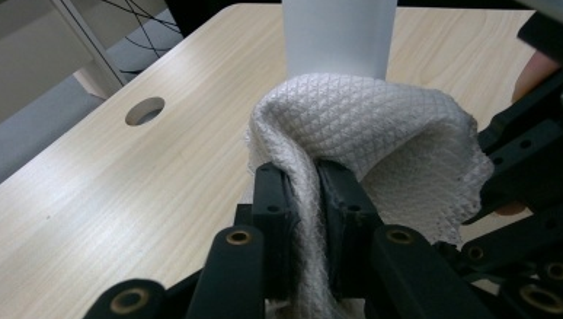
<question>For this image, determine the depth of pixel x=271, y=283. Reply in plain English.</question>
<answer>About 7.7 cm.</answer>
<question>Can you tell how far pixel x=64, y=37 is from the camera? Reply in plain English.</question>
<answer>Around 129.1 cm.</answer>
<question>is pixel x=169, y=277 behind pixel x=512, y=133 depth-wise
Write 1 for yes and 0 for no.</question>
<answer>1</answer>
